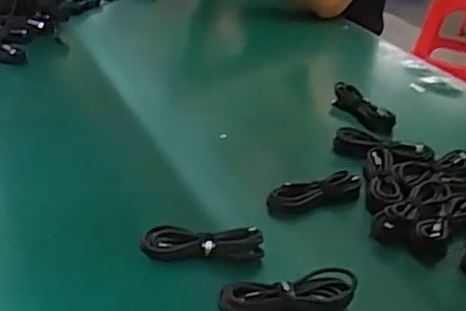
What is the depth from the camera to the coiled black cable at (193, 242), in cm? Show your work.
Edges: (139, 242), (262, 243)
Real size across the view ≈ 11.5 cm
Size in pixels = √((262 − 139)² + (243 − 242)²) = 123 px
Focal length ≈ 630 px
Distance = focal length × real size ÷ size in pixels = 630 × 11.5 ÷ 123 = 58.9 cm
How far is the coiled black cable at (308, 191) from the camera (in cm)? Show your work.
Edges: (265, 205), (361, 182)
Real size across the view ≈ 10.5 cm
Size in pixels = √((361 − 265)² + (205 − 182)²) = 99 px
Distance = focal length × real size ÷ size in pixels = 630 × 10.5 ÷ 99 = 66.8 cm
